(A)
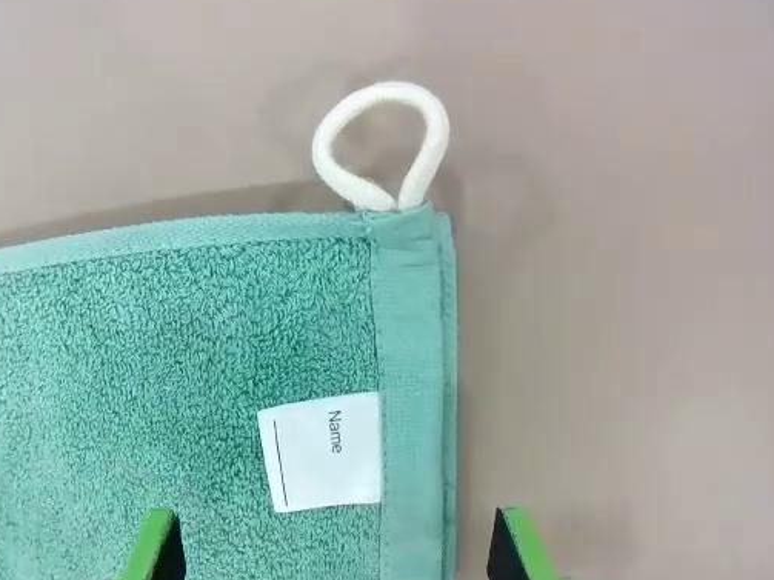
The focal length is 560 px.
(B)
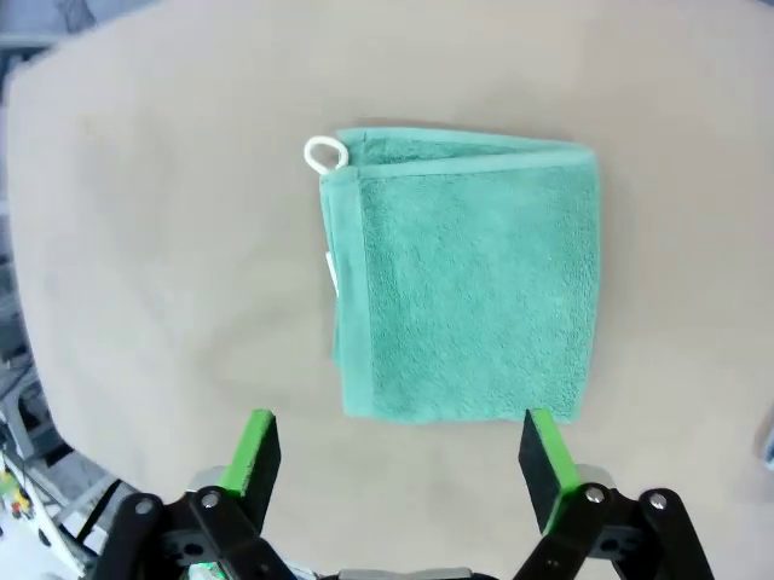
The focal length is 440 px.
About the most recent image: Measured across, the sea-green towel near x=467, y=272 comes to 7 inches.
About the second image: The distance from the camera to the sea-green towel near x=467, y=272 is 11 inches.
